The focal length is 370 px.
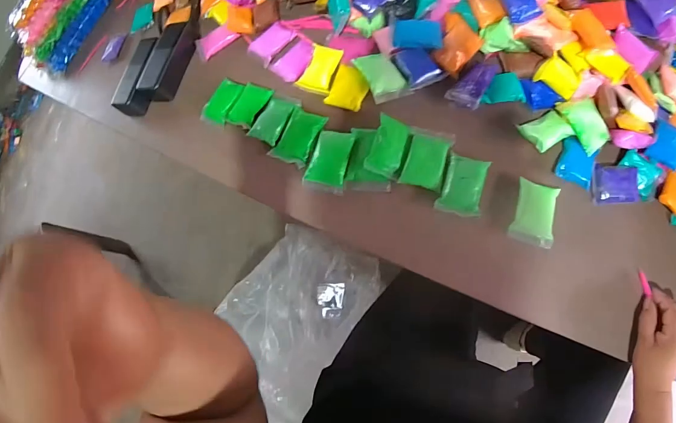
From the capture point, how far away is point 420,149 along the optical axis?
0.420 meters

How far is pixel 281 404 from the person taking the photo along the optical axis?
56.6 centimetres

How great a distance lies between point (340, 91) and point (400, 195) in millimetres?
156

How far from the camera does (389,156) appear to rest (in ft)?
1.397

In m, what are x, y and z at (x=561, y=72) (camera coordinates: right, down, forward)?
(0.266, -0.179, 0.375)

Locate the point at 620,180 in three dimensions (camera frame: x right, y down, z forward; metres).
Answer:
(0.340, -0.044, 0.355)

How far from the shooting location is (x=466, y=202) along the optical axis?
1.303 feet

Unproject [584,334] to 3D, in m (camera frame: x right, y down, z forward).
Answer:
(0.285, 0.143, 0.346)

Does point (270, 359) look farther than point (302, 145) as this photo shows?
Yes

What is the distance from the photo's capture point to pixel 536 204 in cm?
38.3

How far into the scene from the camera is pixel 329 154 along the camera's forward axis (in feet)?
1.471

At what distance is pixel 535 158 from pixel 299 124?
296 mm

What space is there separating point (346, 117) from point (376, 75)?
66 mm

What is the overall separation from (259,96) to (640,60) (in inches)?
20.26

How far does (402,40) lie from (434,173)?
0.604ft

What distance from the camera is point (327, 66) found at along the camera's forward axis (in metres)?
0.465

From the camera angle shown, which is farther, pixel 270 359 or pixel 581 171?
pixel 270 359

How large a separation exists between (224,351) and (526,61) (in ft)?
1.553

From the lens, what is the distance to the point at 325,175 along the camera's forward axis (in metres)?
0.447

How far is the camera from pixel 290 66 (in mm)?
490
